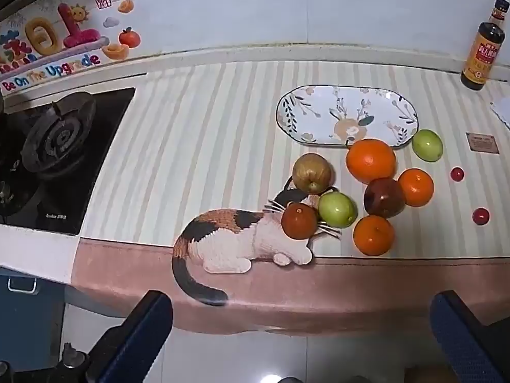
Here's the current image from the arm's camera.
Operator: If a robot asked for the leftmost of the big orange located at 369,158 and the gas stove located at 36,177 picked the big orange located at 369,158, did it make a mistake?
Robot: yes
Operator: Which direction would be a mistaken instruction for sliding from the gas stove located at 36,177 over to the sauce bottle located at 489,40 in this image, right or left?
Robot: left
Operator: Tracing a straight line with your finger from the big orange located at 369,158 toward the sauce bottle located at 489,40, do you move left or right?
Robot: right
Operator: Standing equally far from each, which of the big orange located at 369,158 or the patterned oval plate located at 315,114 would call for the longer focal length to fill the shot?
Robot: the big orange
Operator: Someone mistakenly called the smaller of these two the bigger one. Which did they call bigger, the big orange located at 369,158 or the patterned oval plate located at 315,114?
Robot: the big orange
